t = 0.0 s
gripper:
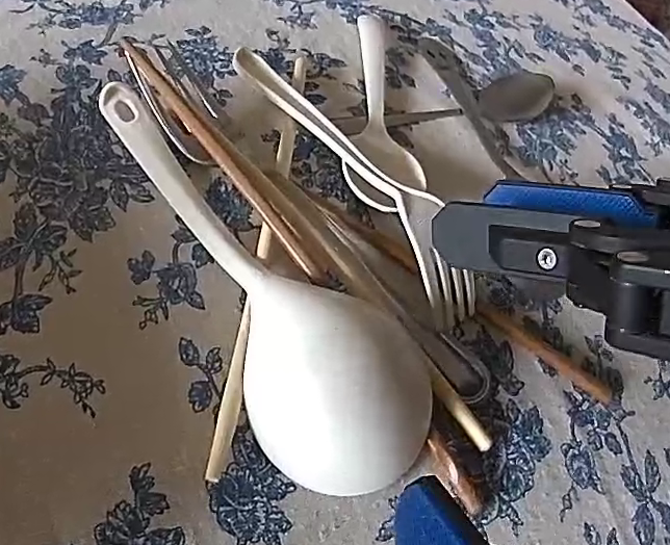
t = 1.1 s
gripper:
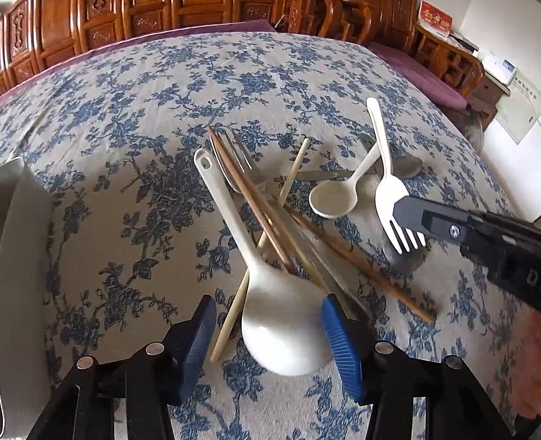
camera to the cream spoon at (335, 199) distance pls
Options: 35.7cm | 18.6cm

18.6cm

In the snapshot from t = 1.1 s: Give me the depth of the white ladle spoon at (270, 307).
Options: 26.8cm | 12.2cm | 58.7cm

12.2cm

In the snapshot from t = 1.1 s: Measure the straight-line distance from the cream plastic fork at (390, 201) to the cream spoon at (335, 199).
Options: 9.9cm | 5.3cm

5.3cm

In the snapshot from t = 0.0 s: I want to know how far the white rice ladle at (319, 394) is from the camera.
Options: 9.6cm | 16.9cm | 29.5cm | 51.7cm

16.9cm

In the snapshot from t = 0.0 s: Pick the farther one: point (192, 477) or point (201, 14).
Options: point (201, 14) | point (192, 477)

point (201, 14)

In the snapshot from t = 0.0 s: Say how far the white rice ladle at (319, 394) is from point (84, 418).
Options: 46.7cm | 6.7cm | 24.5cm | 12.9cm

6.7cm

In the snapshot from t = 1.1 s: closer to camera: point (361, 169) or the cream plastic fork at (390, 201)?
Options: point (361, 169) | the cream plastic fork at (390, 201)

the cream plastic fork at (390, 201)

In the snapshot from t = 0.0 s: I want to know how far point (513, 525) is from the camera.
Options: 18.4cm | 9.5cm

18.4cm

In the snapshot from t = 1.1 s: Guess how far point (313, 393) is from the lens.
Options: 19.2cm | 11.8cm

11.8cm

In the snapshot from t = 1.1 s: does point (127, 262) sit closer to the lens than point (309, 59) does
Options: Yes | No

Yes

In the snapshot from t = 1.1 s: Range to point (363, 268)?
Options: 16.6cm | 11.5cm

16.6cm

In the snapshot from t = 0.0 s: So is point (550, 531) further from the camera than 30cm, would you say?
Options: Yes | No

No

